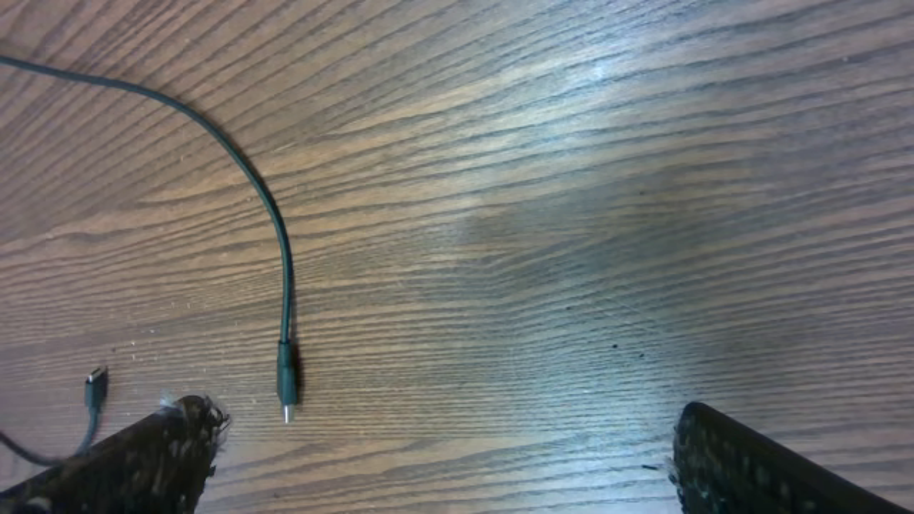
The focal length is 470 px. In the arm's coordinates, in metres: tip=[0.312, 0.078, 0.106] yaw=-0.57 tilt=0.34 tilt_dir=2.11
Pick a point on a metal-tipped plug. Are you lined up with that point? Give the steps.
Metal-tipped plug: pixel (287, 391)
Going straight down, the gripper lands at: (535, 266)
Error right in the image ~ -0.132 m
Error up in the image ~ -0.086 m
Image right, in the arm's axes = (cos(yaw), sin(yaw)) = (cos(-0.57), sin(-0.57)) = (0.842, -0.540)
Image up, in the arm's axes = (-sin(yaw), cos(yaw)) = (0.540, 0.842)
Move = error right * image right + error up * image up = -0.132 * (0.842, -0.540) + (-0.086) * (0.540, 0.842) = (-0.158, -0.001) m
New position = tip + move = (0.312, 0.078) + (-0.158, -0.001) = (0.154, 0.077) m
Distance to move = sqrt((-0.158)**2 + (-0.001)**2) = 0.158 m
Lined up (within 0.02 m)? 0.158 >= 0.02, so no
